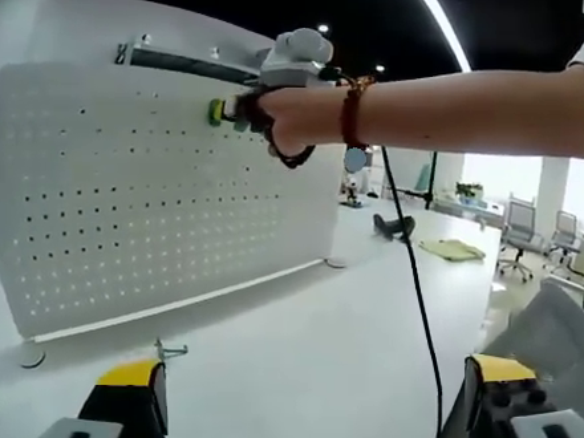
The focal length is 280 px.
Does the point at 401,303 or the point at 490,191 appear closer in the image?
the point at 401,303

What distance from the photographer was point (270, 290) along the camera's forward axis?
1.784 feet

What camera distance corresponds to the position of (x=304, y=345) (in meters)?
0.382

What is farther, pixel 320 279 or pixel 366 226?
pixel 366 226

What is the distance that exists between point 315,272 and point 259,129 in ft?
1.310

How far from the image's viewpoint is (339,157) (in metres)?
0.669

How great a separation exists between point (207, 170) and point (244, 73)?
102.32 inches

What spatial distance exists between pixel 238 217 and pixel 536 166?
18.367 feet

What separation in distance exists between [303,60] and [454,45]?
3.212m

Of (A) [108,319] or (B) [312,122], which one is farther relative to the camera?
(A) [108,319]

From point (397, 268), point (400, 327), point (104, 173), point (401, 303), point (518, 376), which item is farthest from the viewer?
point (397, 268)

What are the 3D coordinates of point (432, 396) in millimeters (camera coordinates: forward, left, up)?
(275, -177, -227)

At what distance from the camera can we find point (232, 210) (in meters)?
0.483

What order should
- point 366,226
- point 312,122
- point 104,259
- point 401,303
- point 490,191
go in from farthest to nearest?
point 490,191
point 366,226
point 401,303
point 104,259
point 312,122

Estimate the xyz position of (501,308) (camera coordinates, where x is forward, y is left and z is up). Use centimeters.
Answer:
(192.3, -187.7, -79.4)

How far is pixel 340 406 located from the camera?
0.876ft

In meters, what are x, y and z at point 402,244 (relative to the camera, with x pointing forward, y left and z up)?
(0.956, -0.399, -0.092)

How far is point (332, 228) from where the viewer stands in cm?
72.4

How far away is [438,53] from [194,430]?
461.4 cm

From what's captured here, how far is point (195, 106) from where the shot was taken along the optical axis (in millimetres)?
381

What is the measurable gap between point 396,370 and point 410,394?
4.9cm

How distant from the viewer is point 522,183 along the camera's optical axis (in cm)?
379.8

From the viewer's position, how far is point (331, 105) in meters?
0.218
